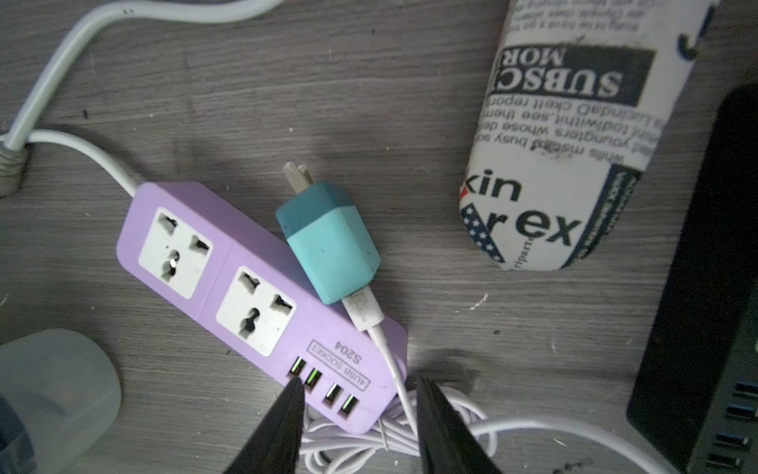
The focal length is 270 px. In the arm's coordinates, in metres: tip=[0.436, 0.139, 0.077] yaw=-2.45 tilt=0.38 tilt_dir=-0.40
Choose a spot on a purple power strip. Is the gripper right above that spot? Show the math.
Purple power strip: pixel (319, 336)
Spot straight below the gripper: (377, 349)
Offset right in the picture: about -0.027 m
Offset up in the picture: about 0.003 m
Picture right, in the arm's axes = (cos(yaw), sin(yaw)) = (cos(-2.45), sin(-2.45)) = (-0.770, -0.638)
Picture up, in the arm's axes = (-sin(yaw), cos(yaw)) = (0.638, -0.770)
Move = offset right * picture right + offset up * picture up = -0.027 * (-0.770, -0.638) + 0.003 * (0.638, -0.770) = (0.023, 0.015) m
Goal = tip + move = (0.436, 0.139) + (0.023, 0.015) = (0.459, 0.154) m
Length of the move = sqrt(0.023^2 + 0.015^2) = 0.027 m
Lined up (within 0.02 m)? 0.027 >= 0.02, so no
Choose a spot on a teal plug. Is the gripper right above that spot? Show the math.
Teal plug: pixel (319, 219)
Spot straight below the gripper: (377, 349)
Offset right in the picture: about -0.022 m
Offset up in the picture: about 0.056 m
Picture right, in the arm's axes = (cos(yaw), sin(yaw)) = (cos(-2.45), sin(-2.45)) = (-0.770, -0.638)
Picture up, in the arm's axes = (-sin(yaw), cos(yaw)) = (0.638, -0.770)
Move = offset right * picture right + offset up * picture up = -0.022 * (-0.770, -0.638) + 0.056 * (0.638, -0.770) = (0.053, -0.029) m
Goal = tip + move = (0.436, 0.139) + (0.053, -0.029) = (0.489, 0.110) m
Length of the move = sqrt(0.053^2 + (-0.029)^2) = 0.060 m
Lined up (within 0.02 m)? 0.060 >= 0.02, so no
